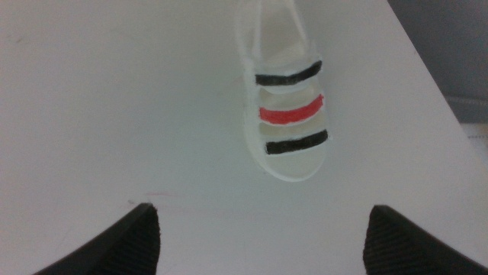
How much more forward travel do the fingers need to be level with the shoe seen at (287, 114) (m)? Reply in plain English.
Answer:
Counting only the direction the gripper points, the shoe seen at (287, 114) is ahead of the jaw tips by 0.120 metres.
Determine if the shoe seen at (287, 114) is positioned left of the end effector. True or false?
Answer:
False
